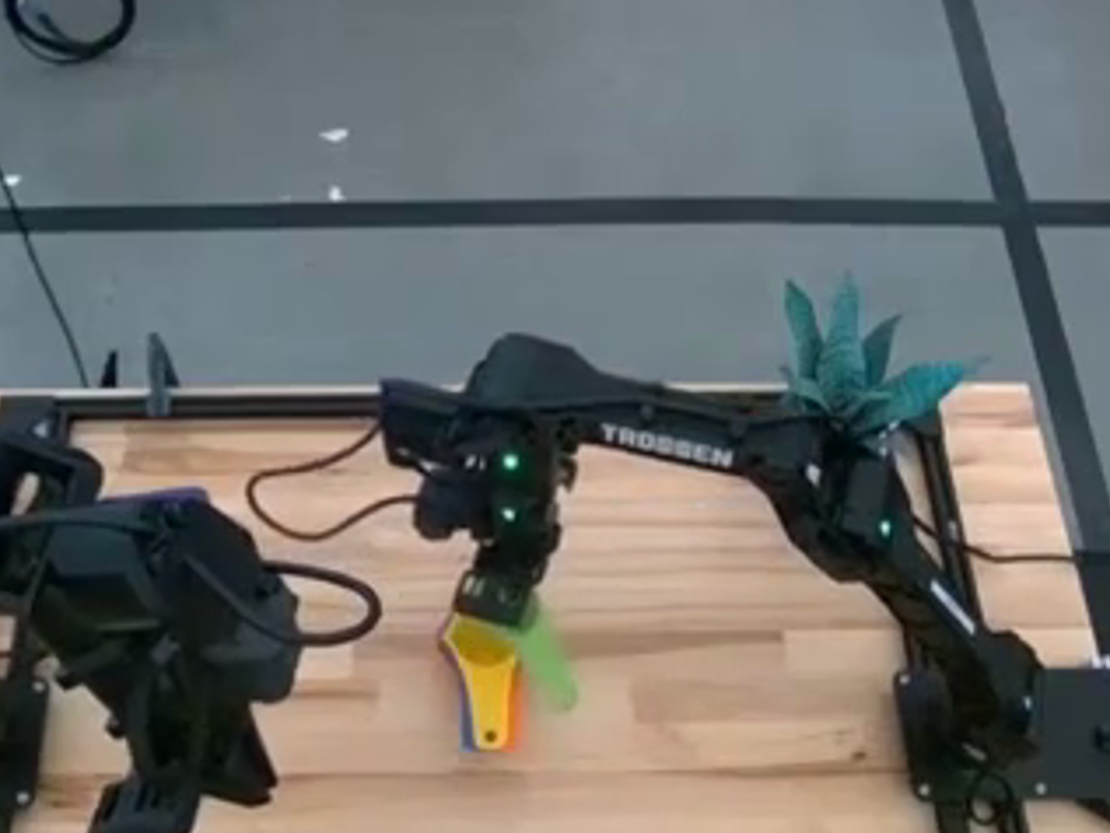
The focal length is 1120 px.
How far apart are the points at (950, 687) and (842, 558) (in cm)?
22.6
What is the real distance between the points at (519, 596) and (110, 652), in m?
0.393
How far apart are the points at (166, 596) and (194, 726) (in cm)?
12.2
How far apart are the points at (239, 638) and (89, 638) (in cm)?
7.1
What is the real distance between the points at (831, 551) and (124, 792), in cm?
49.0
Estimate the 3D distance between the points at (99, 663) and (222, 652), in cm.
6.0
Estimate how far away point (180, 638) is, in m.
0.555
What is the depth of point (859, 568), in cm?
77.3
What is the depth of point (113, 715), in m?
0.582
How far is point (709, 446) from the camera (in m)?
0.742
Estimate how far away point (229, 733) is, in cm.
58.4
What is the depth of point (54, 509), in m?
0.496
